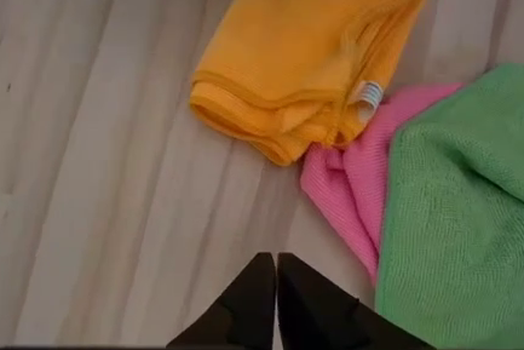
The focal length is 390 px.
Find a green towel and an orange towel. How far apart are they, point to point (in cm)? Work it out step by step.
Green towel: at (505, 257), depth ~ 21.9 cm
Orange towel: at (295, 70), depth ~ 21.9 cm
Difference in the image plane ~ 15.8 cm
Depth difference = 21.9 - 21.9 = 0.0 cm
Straight-line distance = sqrt(difference in the image plane**2 + depth difference**2) = sqrt(15.8**2 + 0.0**2) = 15.8 cm
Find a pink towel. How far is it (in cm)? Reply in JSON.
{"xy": [344, 173], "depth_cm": 23.3}
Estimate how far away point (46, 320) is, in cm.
22.3
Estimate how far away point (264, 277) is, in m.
0.086
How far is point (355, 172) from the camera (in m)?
0.226
